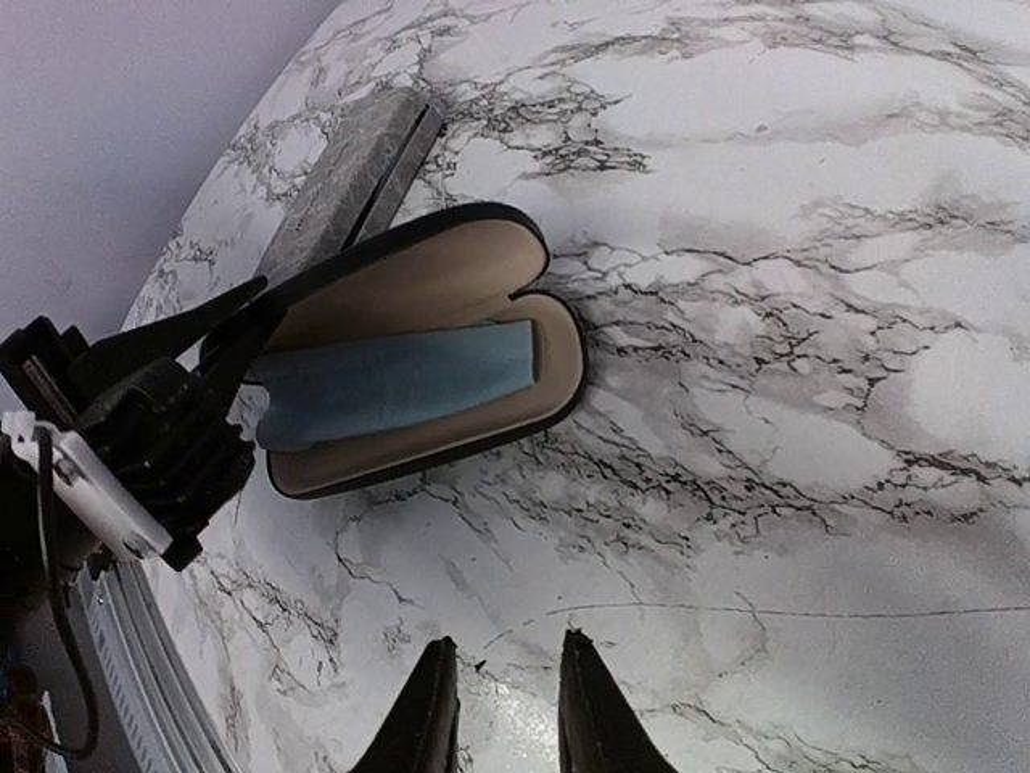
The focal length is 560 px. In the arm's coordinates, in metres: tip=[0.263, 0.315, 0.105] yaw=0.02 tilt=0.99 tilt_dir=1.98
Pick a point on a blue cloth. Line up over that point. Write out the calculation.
Blue cloth: at (359, 387)
Going straight down, the gripper lands at: (651, 639)
Error right in the picture ≈ -0.110 m
Error up in the picture ≈ 0.107 m
Picture right, in the arm's axes = (cos(yaw), sin(yaw)) = (cos(0.02), sin(0.02)) = (1.000, 0.020)
Picture up, in the arm's axes = (-sin(yaw), cos(yaw)) = (-0.020, 1.000)
Move = error right × picture right + error up × picture up = -0.110 × (1.000, 0.020) + 0.107 × (-0.020, 1.000) = (-0.112, 0.105) m
New position = tip + move = (0.263, 0.315) + (-0.112, 0.105) = (0.151, 0.420) m
Length of the move = √((-0.112)² + 0.105²) = 0.154 m
Lined up already (within 0.02 m)? 0.154 ≥ 0.02, so no
